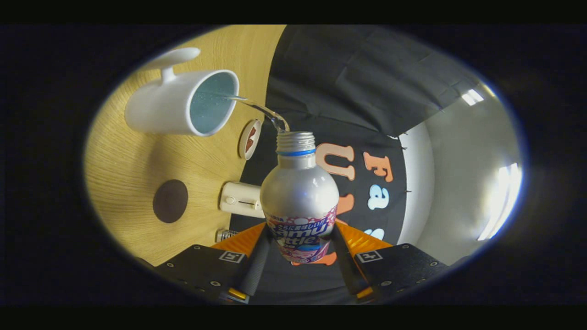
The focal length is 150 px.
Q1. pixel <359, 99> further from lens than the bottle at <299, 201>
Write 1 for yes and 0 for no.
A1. 1

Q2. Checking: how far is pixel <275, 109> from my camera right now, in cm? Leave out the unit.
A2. 90.3

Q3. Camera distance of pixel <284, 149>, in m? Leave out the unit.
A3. 0.101

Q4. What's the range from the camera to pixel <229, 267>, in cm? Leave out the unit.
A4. 6.1

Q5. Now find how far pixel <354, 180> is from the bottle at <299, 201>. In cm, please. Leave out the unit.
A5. 90.9

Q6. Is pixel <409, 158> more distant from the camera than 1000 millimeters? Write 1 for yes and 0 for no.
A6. 1

